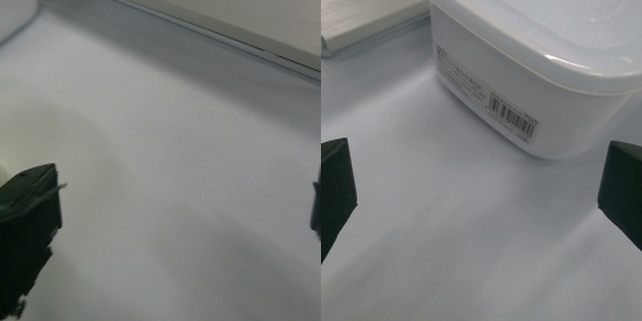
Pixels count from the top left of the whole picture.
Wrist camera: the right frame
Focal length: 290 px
Q1. Find the depth of the white container located at column 549, row 74. In cm, please.
A1. 10.1

Q2. Say the depth of the spot at pixel column 352, row 24. In cm, please.
A2. 17.8

Q3. depth of the spot at pixel column 340, row 190
In cm, please.
A3. 8.3

